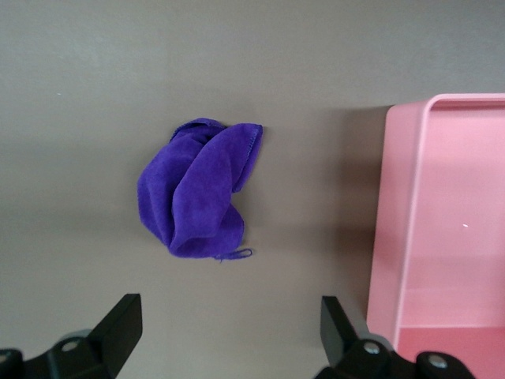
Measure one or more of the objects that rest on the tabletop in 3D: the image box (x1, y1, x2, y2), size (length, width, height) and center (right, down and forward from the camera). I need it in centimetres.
- purple cloth: [137, 118, 263, 259]; [16.5, 11.9, 8.4]; [-6.2, 0.7, 33.3] cm

